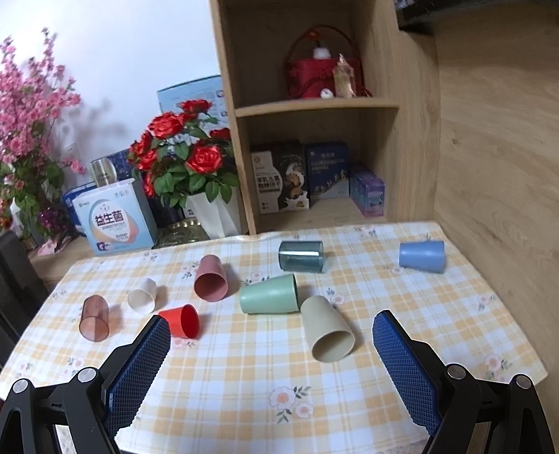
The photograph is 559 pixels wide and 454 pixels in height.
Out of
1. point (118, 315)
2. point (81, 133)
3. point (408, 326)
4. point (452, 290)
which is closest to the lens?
point (408, 326)

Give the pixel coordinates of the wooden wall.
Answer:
[534, 174]

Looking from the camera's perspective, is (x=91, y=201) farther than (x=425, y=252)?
Yes

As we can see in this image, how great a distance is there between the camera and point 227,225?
75.4 centimetres

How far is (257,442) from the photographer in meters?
0.278

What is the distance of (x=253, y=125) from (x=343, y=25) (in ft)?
1.680

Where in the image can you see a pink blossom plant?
(16, 139)

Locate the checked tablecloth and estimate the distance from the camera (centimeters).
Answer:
(255, 375), 38.2 centimeters

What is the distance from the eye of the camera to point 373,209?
0.835 m

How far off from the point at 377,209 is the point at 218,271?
1.809 feet

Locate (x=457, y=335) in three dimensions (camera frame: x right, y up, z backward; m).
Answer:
(0.327, -0.188, -0.385)

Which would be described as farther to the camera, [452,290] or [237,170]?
[237,170]

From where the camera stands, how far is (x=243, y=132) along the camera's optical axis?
0.709 metres

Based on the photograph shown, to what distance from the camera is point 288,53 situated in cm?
75.4

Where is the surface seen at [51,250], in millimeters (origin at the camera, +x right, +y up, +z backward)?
(-1072, -89, -938)

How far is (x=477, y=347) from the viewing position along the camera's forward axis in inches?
13.69

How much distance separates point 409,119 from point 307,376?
63.8 centimetres

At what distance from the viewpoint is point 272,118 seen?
92.6 centimetres

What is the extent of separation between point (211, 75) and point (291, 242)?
25.34 inches

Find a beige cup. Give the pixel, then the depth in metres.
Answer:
(326, 330), 0.371 metres

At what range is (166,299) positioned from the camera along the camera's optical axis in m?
0.568
